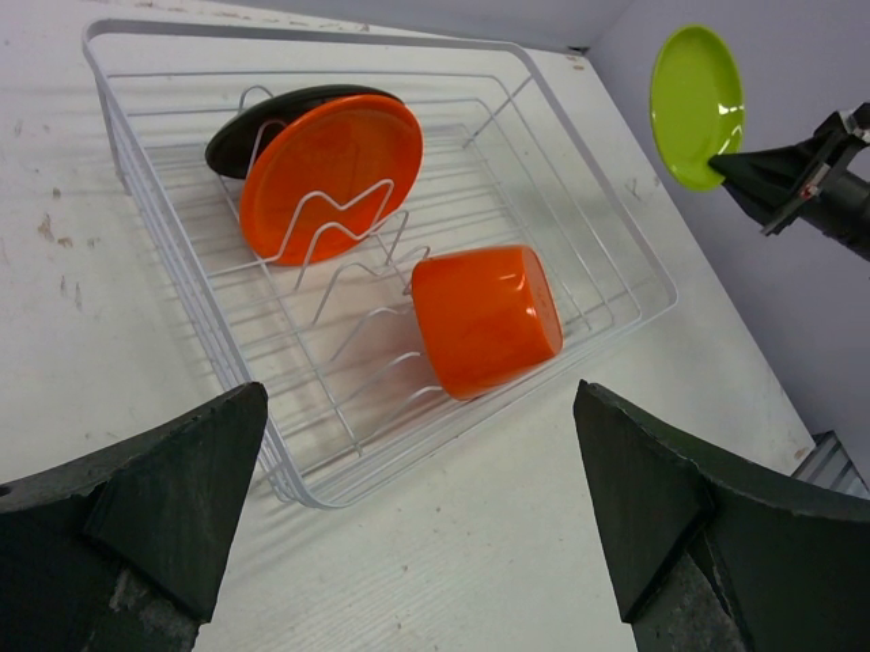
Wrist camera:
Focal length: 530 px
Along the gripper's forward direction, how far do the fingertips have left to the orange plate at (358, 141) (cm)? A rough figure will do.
26

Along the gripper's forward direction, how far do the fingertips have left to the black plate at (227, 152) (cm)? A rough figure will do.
24

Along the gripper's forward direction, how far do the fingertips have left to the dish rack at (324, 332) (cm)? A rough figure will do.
20

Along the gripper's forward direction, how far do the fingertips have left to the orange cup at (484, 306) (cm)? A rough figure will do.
16

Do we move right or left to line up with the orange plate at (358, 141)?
left

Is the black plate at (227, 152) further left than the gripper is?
yep

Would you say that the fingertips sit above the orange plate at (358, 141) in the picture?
nope

